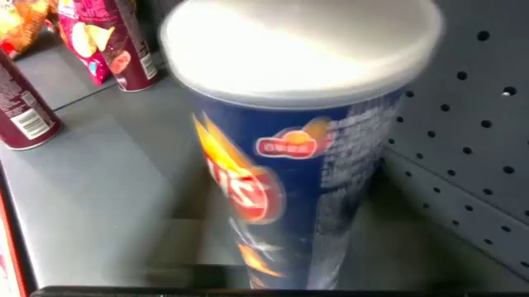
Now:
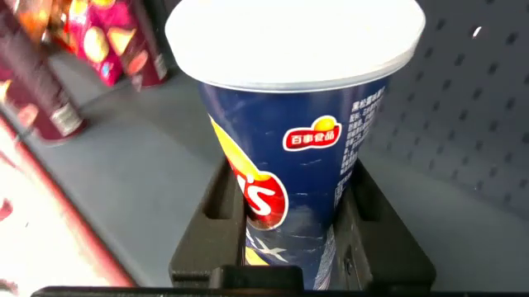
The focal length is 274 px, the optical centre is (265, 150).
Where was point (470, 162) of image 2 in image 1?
[513, 230]
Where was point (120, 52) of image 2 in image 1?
[101, 50]
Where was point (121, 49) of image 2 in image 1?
[102, 47]
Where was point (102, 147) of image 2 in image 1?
[67, 157]
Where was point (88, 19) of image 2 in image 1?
[75, 12]
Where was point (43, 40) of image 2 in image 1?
[46, 30]
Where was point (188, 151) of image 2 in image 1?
[158, 171]
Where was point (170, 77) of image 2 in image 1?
[161, 78]
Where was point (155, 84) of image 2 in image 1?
[142, 88]
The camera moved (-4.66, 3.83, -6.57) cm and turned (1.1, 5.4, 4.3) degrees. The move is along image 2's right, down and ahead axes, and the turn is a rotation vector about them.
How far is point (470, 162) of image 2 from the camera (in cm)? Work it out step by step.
Same point in image 1: (513, 230)
Lens distortion: small
Corrected for the turn = (513, 230) rotated by (-1.1, -5.4, -4.3) degrees = (476, 213)
Disparity in y = 213 − 162 = 51 px
Pixels from centre = 213 − 150 = 63 px
Depth = (focal length × move down − pixels from centre × move ahead) ÷ disparity = (274 × 3.83 − 63 × (-6.57)) ÷ 51 = (1049.42 − (-413.91)) ÷ 51 = 1463.33 ÷ 51 = 28.7 cm
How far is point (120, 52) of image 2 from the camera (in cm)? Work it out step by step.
Same point in image 1: (101, 50)
Lens distortion: small
Corrected for the turn = (101, 50) rotated by (-1.1, -5.4, -4.3) degrees = (58, 64)
Disparity in x = 58 − 120 = -62 px
Pixels from centre = 58 − 265 = -207 px
Depth = (focal length × move right − pixels from centre × move ahead) ÷ disparity = (274 × (-4.66) − (-207) × (-6.57)) ÷ (-62) = (-1276.84 − 1359.99) ÷ (-62) = -2636.83 ÷ (-62) = 42.5 cm
